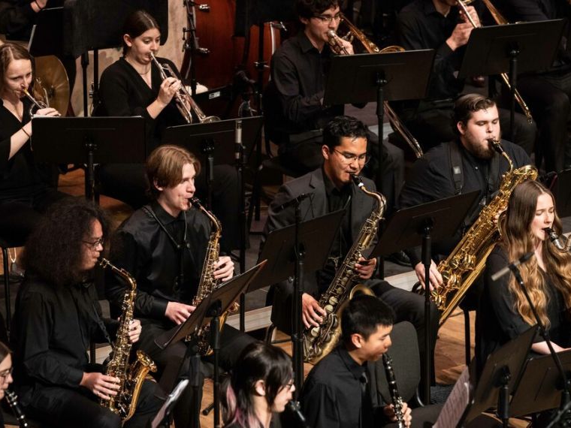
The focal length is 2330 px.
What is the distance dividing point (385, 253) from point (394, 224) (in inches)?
9.2

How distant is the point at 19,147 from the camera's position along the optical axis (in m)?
11.0

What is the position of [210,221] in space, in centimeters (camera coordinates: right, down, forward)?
(-34, 3, 1050)

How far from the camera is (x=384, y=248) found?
32.0 feet

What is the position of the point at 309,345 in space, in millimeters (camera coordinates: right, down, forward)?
(111, 616, 10878)

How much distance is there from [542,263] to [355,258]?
1.15 meters

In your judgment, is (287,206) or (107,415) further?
(287,206)

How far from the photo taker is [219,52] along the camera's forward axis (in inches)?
615

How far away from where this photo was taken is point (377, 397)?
9.23 metres

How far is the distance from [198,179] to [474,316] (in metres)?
2.12

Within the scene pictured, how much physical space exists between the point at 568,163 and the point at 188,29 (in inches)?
104

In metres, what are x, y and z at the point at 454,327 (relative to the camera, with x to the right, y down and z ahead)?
(0.96, 0.65, 13.24)

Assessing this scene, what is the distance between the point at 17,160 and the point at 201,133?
1.05 metres

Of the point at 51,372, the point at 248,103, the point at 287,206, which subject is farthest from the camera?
the point at 248,103

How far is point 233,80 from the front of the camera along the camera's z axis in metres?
14.8

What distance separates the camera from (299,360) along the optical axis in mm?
9752

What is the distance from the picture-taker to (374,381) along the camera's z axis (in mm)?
9210

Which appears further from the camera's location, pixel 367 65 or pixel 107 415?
pixel 367 65

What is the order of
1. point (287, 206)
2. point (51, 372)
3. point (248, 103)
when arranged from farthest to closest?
point (248, 103)
point (287, 206)
point (51, 372)

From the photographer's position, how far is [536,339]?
10026mm

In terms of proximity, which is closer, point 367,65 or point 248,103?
point 367,65

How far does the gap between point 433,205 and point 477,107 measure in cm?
193

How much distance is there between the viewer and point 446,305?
11373mm
